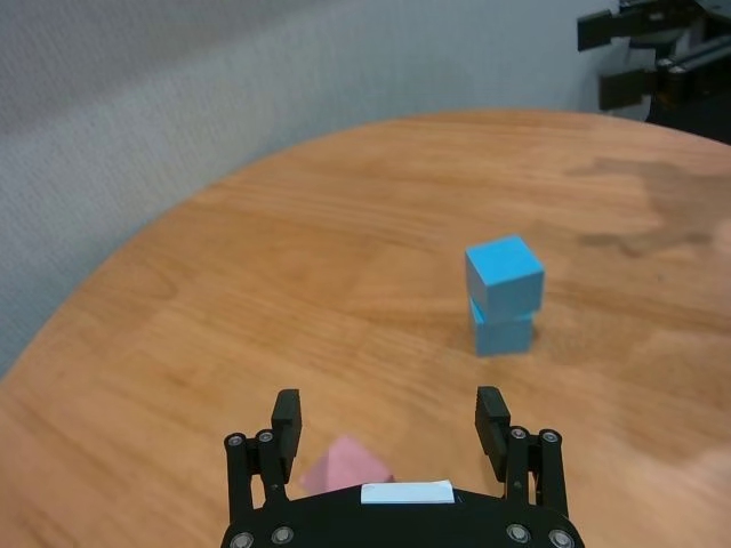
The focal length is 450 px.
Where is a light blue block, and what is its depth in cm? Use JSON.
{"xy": [504, 268], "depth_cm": 22.2}
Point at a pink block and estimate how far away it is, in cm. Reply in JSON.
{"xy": [348, 465], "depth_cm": 19.5}
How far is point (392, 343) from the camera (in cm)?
27.8
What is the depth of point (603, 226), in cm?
31.4
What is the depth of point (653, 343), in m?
0.242
